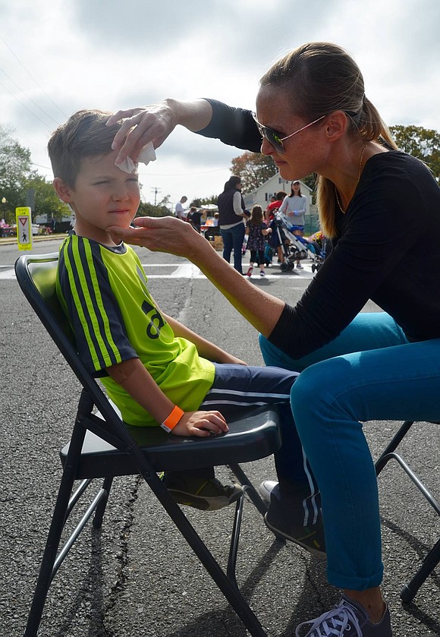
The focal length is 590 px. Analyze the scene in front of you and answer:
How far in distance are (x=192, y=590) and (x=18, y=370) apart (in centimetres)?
294

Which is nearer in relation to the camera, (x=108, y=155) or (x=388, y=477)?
(x=108, y=155)

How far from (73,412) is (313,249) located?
8.68 meters

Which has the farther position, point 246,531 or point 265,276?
point 265,276

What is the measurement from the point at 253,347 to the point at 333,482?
3699mm

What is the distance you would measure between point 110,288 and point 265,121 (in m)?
0.70

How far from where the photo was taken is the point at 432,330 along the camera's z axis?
5.39 ft

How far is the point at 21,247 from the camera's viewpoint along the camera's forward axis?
1545 cm

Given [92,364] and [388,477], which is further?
[388,477]

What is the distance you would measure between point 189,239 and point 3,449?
1.81 metres

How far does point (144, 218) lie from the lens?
1506 mm

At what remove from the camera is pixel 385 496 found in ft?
7.92

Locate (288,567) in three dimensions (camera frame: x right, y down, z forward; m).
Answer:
(0.22, 0.80, 1.91)

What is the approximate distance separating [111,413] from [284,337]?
50 centimetres

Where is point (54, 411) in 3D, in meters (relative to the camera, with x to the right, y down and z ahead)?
(-0.96, 0.54, 3.44)

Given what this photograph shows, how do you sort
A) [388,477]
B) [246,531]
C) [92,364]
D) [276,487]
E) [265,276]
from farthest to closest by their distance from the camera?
[265,276]
[388,477]
[246,531]
[276,487]
[92,364]

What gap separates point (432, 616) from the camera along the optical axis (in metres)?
1.67

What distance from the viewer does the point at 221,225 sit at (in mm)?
10625

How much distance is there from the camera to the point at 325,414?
142 cm

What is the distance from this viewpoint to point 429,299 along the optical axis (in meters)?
1.60

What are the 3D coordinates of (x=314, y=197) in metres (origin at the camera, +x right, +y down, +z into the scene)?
(0.35, -0.45, 2.19)

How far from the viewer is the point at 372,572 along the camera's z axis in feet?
4.63

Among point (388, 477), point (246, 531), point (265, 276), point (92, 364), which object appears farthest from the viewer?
point (265, 276)
